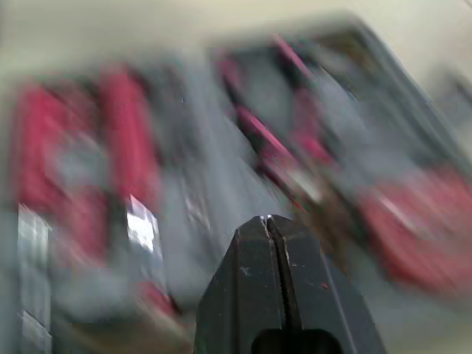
Question: Give me the range from the camera to the smooth pink handle at (131, 142). I need it in centimeters.
Answer: 18.4 centimeters.

Question: Grasp planning: width of the smooth pink handle at (131, 142)? I need it in centimeters.
Answer: 2.5 centimeters.

